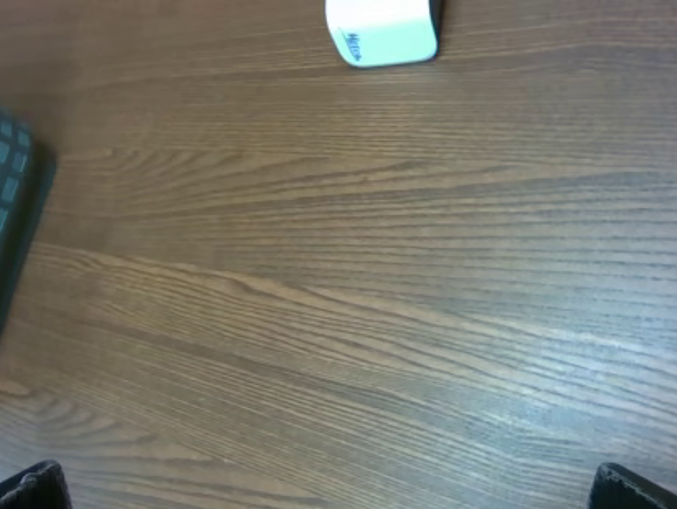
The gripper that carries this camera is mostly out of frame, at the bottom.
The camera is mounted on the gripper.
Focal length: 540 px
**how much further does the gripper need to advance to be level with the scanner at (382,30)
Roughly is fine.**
roughly 419 millimetres

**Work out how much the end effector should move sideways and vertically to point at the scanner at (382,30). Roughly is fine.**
right: 44 millimetres, up: 87 millimetres

